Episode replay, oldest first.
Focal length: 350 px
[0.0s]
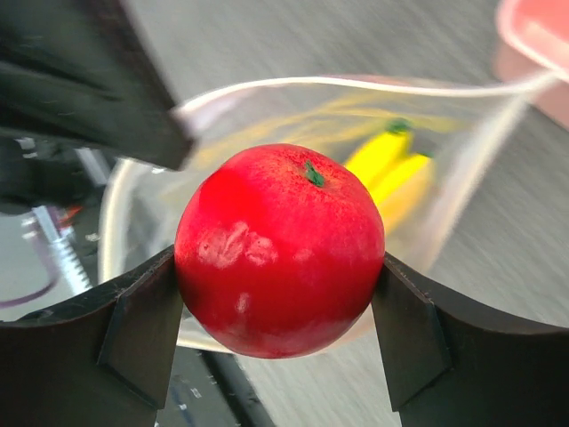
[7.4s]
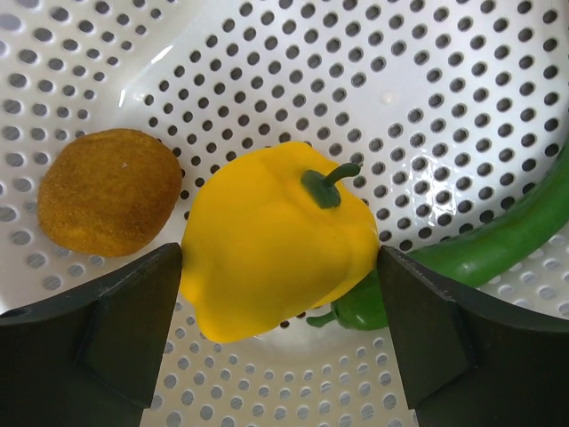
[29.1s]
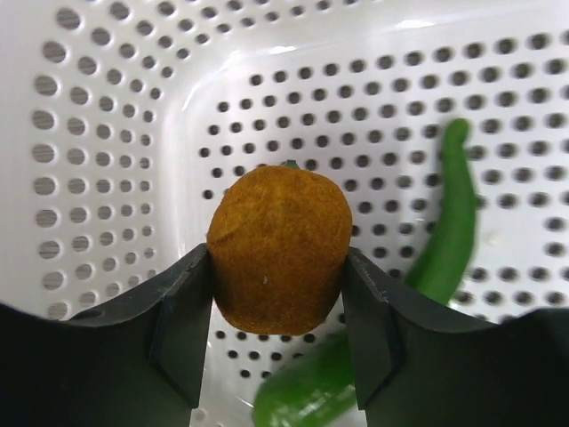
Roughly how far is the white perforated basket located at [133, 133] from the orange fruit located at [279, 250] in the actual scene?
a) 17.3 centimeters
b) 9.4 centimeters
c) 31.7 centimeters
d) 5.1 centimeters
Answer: b) 9.4 centimeters
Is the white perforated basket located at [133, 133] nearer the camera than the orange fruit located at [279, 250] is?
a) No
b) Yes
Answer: a) No
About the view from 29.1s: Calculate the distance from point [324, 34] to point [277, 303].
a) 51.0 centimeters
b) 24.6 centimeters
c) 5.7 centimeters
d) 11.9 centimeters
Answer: d) 11.9 centimeters
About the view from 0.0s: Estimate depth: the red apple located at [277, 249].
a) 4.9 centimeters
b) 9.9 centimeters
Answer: b) 9.9 centimeters
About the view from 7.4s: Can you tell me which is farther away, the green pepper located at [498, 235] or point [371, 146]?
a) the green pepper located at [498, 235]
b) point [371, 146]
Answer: b) point [371, 146]
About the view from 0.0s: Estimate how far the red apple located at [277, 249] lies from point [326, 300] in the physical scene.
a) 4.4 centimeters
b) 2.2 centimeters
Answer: b) 2.2 centimeters
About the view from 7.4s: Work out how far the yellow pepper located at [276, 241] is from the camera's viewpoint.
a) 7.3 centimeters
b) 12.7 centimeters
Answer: b) 12.7 centimeters
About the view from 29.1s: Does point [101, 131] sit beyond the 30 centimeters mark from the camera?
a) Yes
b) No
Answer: b) No
